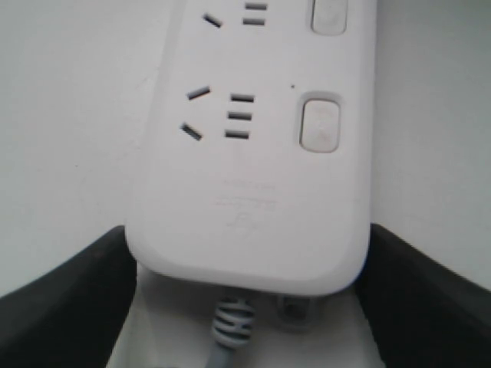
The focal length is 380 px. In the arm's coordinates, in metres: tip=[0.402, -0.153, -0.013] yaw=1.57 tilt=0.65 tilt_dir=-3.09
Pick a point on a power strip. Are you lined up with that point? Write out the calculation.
Power strip: at (251, 199)
Where the gripper would land if lowered straight down: (249, 267)
Error right in the image ≈ 0.001 m
Error up in the image ≈ 0.017 m
Image right, in the arm's axes = (cos(yaw), sin(yaw)) = (cos(1.57), sin(1.57)) = (0.001, 1.000)
Image up, in the arm's axes = (-sin(yaw), cos(yaw)) = (-1.000, 0.001)
Move = error right × image right + error up × image up = 0.001 × (0.001, 1.000) + 0.017 × (-1.000, 0.001) = (-0.017, 0.001) m
New position = tip + move = (0.402, -0.153) + (-0.017, 0.001) = (0.385, -0.152) m
Distance to move = √((-0.017)² + 0.001²) = 0.017 m
Lined up (within 0.02 m)? 0.017 < 0.02, so yes
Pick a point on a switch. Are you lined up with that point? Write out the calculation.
Switch: at (319, 137)
Where the gripper would land if lowered straight down: (249, 267)
Error right in the image ≈ 0.020 m
Error up in the image ≈ 0.034 m
Image right, in the arm's axes = (cos(yaw), sin(yaw)) = (cos(1.57), sin(1.57)) = (0.001, 1.000)
Image up, in the arm's axes = (-sin(yaw), cos(yaw)) = (-1.000, 0.001)
Move = error right × image right + error up × image up = 0.020 × (0.001, 1.000) + 0.034 × (-1.000, 0.001) = (-0.034, 0.020) m
New position = tip + move = (0.402, -0.153) + (-0.034, 0.020) = (0.368, -0.133) m
Distance to move = √((-0.034)² + 0.020²) = 0.039 m
Lined up (within 0.02 m)? 0.039 ≥ 0.02, so no
